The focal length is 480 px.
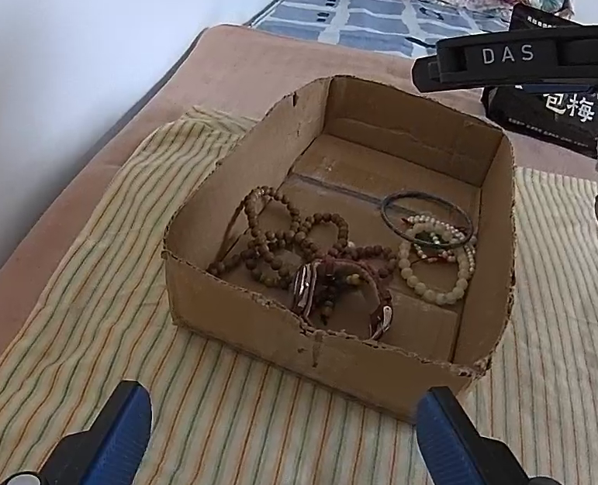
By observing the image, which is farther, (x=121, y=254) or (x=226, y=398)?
(x=121, y=254)

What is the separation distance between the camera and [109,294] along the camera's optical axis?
0.279 m

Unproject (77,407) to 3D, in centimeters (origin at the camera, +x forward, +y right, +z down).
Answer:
(22.1, -11.6, 8.5)

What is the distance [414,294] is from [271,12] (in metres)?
0.762

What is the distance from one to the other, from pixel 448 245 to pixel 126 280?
216mm

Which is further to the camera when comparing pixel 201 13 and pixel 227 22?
pixel 227 22

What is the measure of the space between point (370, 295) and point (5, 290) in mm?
236

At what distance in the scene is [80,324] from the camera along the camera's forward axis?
0.260 metres

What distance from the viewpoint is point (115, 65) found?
423mm

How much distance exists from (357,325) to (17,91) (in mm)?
286

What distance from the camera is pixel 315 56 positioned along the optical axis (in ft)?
1.994

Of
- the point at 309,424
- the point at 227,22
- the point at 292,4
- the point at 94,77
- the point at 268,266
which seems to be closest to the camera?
the point at 309,424

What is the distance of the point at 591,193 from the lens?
1.408 ft

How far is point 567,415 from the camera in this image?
0.240m

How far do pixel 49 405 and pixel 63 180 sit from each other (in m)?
0.229

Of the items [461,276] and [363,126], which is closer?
[461,276]

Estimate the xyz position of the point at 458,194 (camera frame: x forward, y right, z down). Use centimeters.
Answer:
(38.4, 13.3, -4.1)

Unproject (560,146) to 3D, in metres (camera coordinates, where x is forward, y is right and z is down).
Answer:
(0.510, 0.316, -0.120)

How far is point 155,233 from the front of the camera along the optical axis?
320mm

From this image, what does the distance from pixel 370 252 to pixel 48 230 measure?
22.9cm

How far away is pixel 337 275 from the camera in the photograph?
0.273 m

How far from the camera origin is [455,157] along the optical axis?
0.395m

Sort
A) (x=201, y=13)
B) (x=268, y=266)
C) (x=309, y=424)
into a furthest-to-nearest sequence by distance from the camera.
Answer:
(x=201, y=13)
(x=268, y=266)
(x=309, y=424)
